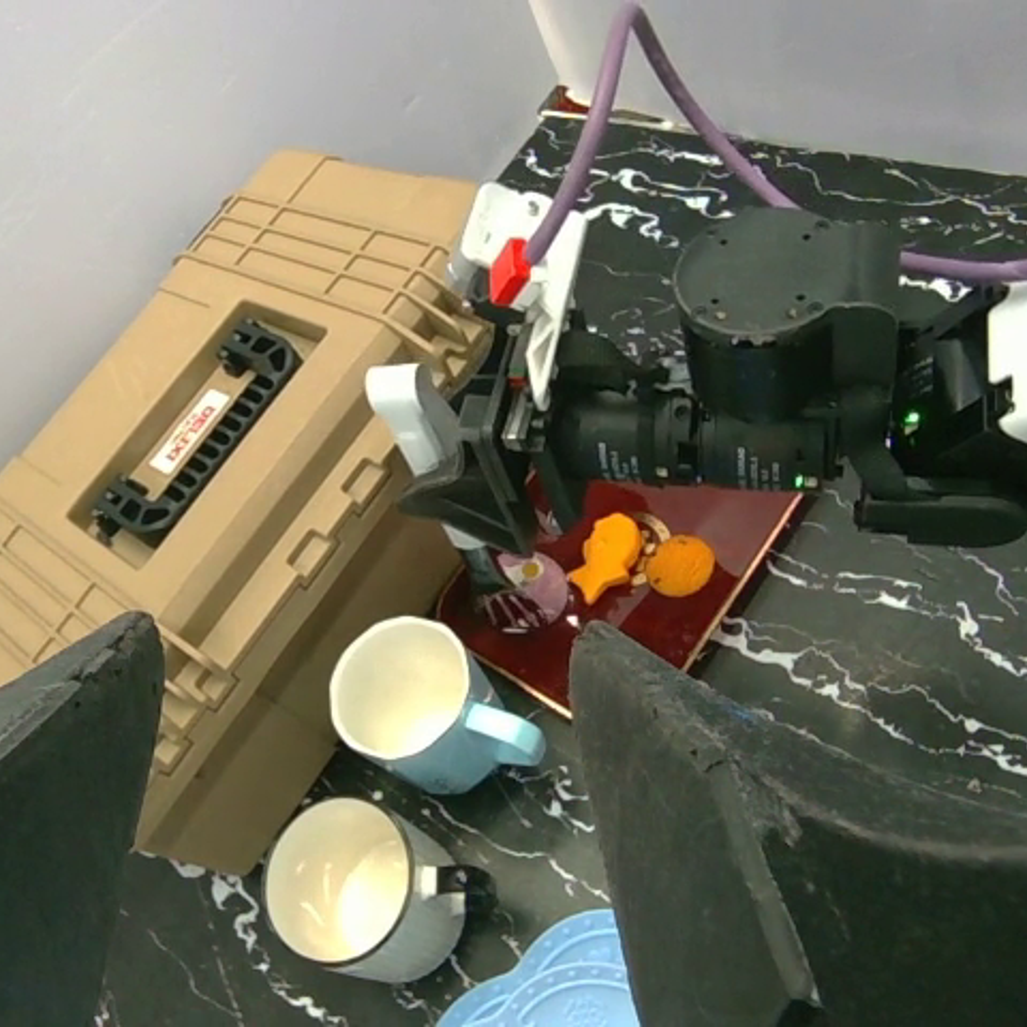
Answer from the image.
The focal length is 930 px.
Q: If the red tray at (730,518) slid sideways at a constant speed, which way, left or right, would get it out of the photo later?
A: Left.
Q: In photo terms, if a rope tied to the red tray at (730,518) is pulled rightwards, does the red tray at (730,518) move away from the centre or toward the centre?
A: Away from the centre.
